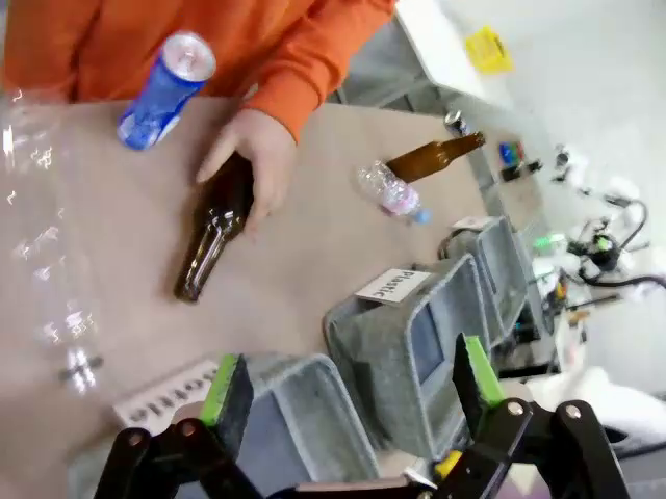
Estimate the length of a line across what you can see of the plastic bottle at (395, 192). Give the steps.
Actual span ~ 5.5 cm
Endpoints: (384, 207), (404, 182)
Apparent span = sqrt((404 - 384)**2 + (207 - 182)**2) = 32 px
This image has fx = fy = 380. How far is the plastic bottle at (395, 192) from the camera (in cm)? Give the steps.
Depth = focal length * actual span / apparent span = 380 * 5.5 / 32 = 65.3 cm
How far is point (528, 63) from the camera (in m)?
2.662
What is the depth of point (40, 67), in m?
0.291
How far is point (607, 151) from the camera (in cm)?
249.0
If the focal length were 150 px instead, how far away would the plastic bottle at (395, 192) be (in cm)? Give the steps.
Depth = focal length * actual span / apparent span = 150 * 5.5 / 32 = 25.8 cm
